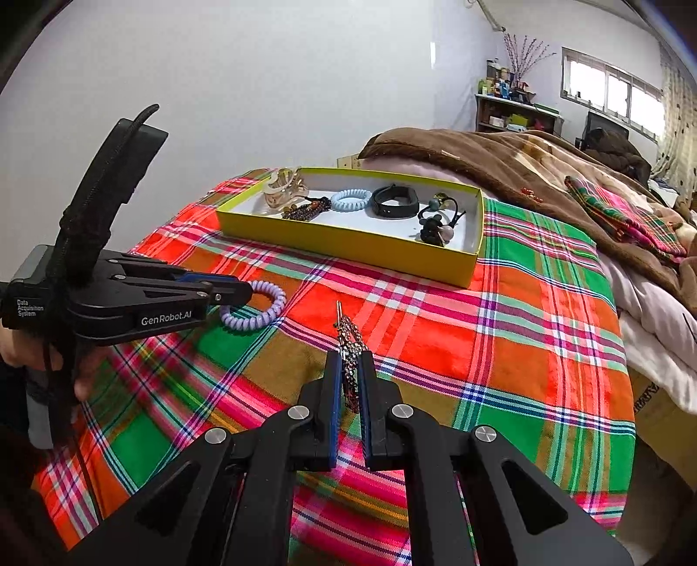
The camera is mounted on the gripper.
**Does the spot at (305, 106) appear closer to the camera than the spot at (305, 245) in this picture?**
no

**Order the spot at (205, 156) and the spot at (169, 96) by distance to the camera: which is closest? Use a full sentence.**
Of the two, the spot at (205, 156) and the spot at (169, 96), the one nearest the camera is the spot at (169, 96).

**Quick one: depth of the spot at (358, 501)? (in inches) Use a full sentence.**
The spot at (358, 501) appears at a camera distance of 4.0 inches.

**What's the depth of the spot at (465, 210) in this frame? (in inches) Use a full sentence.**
Looking through the camera, the spot at (465, 210) is about 11.4 inches away.

